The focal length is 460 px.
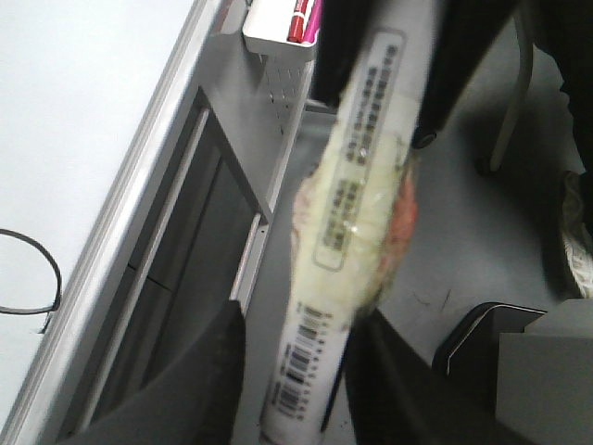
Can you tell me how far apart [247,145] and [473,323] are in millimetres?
580

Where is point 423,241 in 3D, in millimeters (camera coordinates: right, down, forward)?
(301, 89, 1085)

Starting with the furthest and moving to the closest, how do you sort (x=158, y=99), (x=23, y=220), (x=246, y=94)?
(x=246, y=94) > (x=158, y=99) > (x=23, y=220)

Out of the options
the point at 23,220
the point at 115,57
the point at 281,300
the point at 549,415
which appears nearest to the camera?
the point at 549,415

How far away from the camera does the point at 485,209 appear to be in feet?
3.595

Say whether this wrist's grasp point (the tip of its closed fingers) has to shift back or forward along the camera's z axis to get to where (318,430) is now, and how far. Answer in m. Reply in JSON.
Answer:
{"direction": "back", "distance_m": 0.020}

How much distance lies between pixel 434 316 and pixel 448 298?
0.172 feet

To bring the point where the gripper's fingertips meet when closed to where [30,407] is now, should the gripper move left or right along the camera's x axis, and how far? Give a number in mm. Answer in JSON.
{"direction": "left", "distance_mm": 49}

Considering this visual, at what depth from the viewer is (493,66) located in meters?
1.264

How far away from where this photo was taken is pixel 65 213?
0.847ft

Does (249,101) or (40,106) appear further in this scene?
(249,101)

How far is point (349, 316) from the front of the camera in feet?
0.298

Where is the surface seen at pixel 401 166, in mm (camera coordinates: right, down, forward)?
(20, -7, 86)

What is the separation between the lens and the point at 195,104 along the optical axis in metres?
0.420

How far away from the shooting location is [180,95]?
12.39 inches

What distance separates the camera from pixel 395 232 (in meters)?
0.097

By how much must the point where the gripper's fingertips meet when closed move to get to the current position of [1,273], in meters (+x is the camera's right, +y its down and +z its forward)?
(-0.149, 0.002, 0.116)

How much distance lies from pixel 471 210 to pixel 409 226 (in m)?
1.069

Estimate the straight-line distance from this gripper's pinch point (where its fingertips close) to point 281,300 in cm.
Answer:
97.0

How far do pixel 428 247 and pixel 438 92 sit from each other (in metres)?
1.039

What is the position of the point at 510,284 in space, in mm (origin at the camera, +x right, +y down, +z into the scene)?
(470, 177, 1016)

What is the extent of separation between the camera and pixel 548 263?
1.021 meters

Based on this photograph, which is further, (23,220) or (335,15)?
(23,220)

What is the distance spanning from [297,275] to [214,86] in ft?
1.243

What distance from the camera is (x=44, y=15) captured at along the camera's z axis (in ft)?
0.834

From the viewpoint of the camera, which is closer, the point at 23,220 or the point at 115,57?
the point at 23,220

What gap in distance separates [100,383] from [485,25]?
0.369 metres
